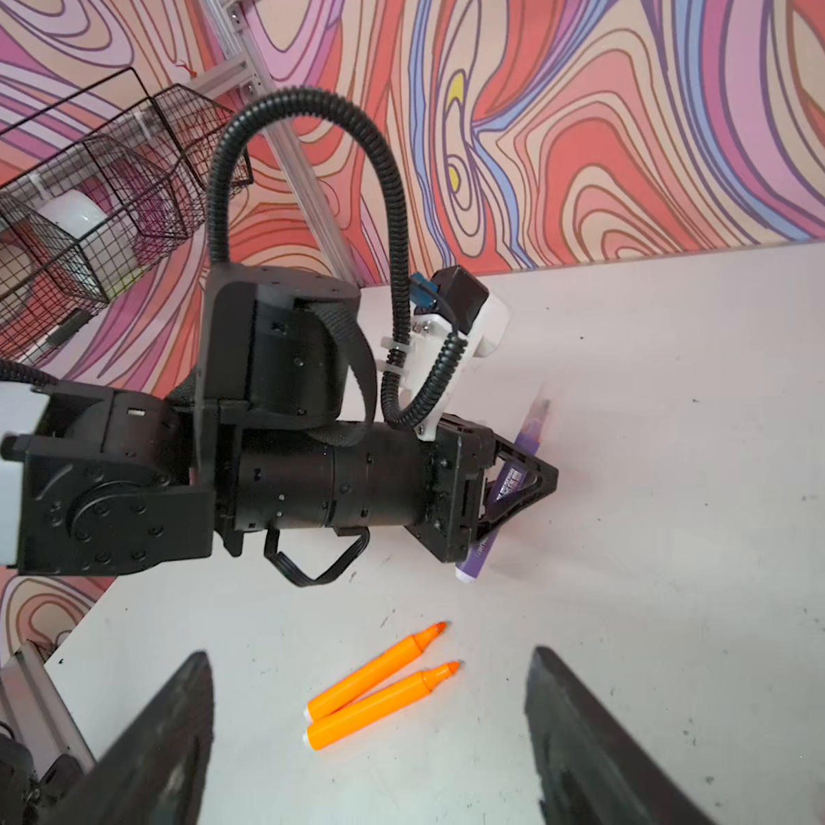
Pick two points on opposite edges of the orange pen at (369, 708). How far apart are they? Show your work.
True size ≈ 12.5 cm
Endpoints: (304, 742), (459, 664)
Size in the image = √((459 - 304)² + (742 - 664)²) = 174 px
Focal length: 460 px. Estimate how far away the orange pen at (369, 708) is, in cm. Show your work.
Distance from the camera = focal length · true size / size in the image = 460 · 12.5 / 174 = 33.0 cm
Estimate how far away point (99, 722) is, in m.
0.443
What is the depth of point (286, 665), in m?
0.397
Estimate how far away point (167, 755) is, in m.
0.073
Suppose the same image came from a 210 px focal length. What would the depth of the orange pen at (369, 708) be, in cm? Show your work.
Distance from the camera = focal length · true size / size in the image = 210 · 12.5 / 174 = 15.1 cm
